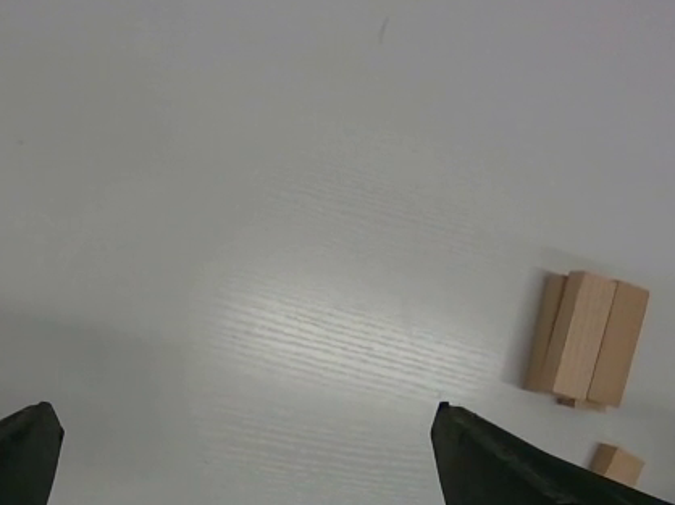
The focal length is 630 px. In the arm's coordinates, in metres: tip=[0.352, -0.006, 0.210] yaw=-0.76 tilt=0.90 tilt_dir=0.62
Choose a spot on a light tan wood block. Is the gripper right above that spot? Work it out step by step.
Light tan wood block: at (617, 349)
Spot straight below the gripper: (170, 378)
Error right in the picture ≈ 0.266 m
Error up in the picture ≈ 0.014 m
Picture right, in the arm's axes = (cos(yaw), sin(yaw)) = (cos(-0.76), sin(-0.76)) = (0.725, -0.689)
Picture up, in the arm's axes = (-sin(yaw), cos(yaw)) = (0.689, 0.725)
Move = error right × picture right + error up × picture up = 0.266 × (0.725, -0.689) + 0.014 × (0.689, 0.725) = (0.202, -0.173) m
Target = tip + move = (0.352, -0.006) + (0.202, -0.173) = (0.554, -0.179) m
Distance to move = √(0.202² + (-0.173)²) = 0.266 m
Lined up (within 0.02 m)? 0.266 ≥ 0.02, so no
